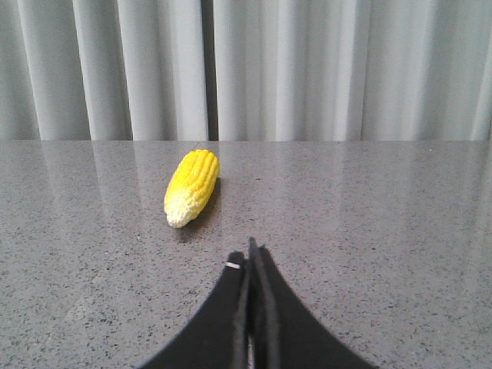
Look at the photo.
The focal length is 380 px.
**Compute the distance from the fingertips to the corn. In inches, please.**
11.4 inches

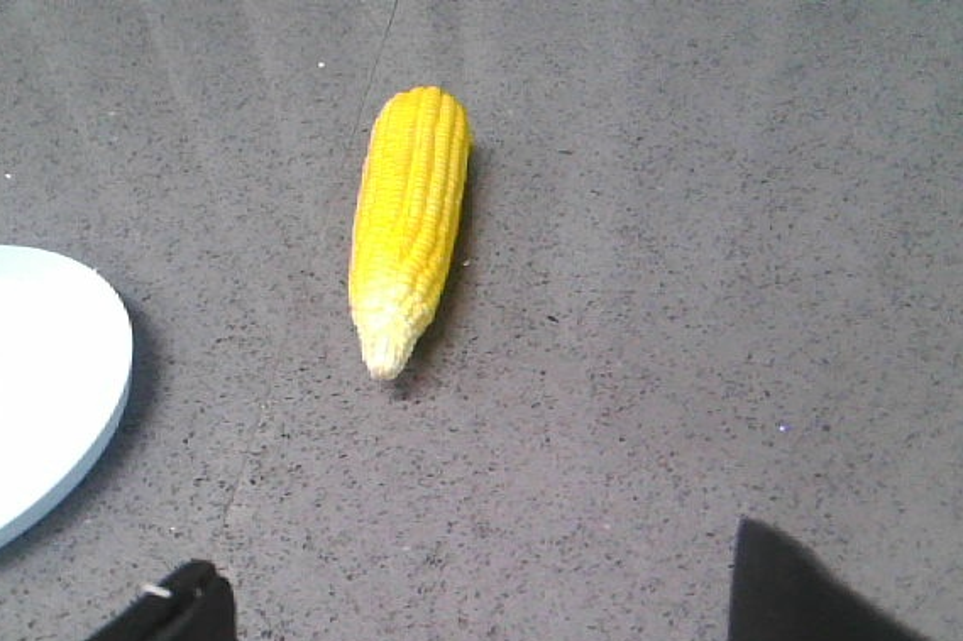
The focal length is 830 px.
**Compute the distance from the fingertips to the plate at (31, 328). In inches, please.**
13.8 inches

